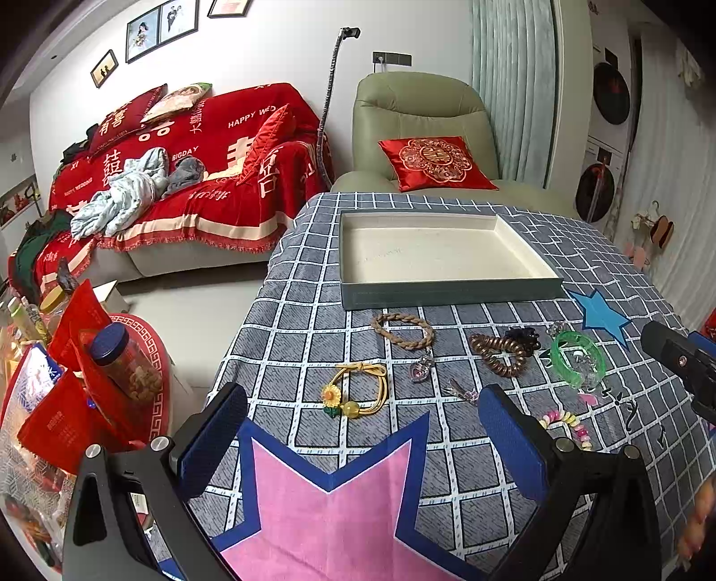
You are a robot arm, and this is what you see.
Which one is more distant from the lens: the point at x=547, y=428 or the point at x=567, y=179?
The point at x=567, y=179
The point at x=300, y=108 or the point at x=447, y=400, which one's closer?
The point at x=447, y=400
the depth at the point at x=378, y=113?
1133 mm
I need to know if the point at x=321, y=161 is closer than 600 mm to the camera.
Nope
